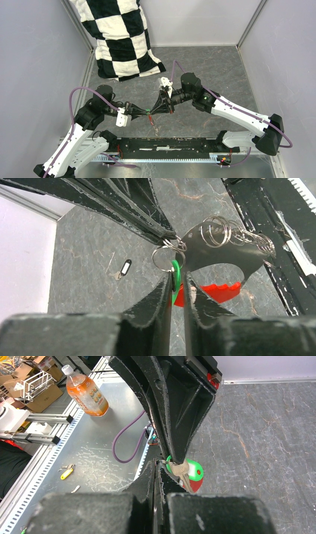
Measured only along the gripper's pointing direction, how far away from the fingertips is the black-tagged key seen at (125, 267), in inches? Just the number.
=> 9.7
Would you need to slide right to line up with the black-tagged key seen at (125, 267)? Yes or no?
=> no
